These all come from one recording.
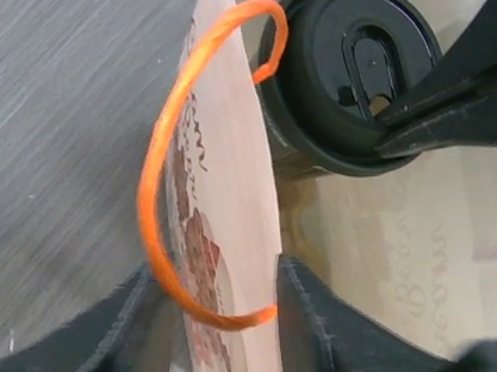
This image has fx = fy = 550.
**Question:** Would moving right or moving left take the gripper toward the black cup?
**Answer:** right

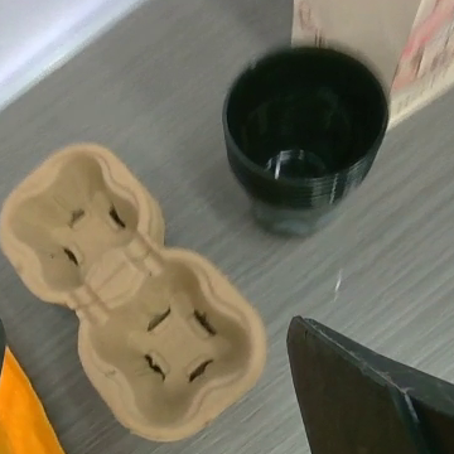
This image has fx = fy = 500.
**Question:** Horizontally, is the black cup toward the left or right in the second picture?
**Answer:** right

